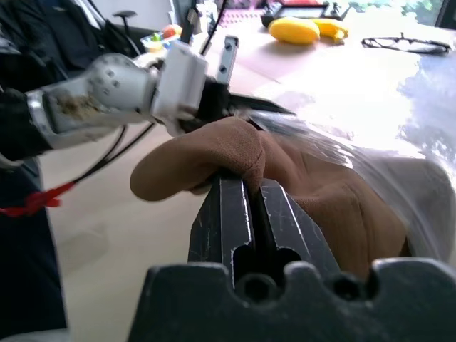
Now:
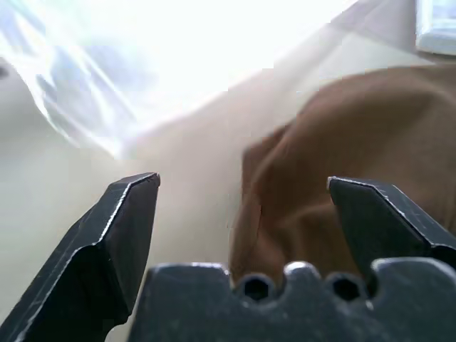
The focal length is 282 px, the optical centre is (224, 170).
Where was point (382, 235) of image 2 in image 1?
on the gripper
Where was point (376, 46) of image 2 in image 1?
out of view
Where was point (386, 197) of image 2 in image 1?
on the gripper
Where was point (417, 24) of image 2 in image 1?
out of view
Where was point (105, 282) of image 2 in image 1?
on the gripper
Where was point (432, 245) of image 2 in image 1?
on the gripper
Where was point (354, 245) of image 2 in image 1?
on the gripper
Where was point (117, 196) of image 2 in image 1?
on the gripper
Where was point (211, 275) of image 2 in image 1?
on the gripper
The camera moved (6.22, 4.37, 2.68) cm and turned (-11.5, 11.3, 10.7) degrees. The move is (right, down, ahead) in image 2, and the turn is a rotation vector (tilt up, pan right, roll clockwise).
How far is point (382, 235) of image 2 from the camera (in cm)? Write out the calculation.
Match in image 1: it moves with the camera, so can't triangulate
Depth by eye ≈ 7.1 cm
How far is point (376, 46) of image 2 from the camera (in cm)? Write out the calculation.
Match in image 1: out of view, so can't triangulate
Depth by eye ≈ 24.4 cm
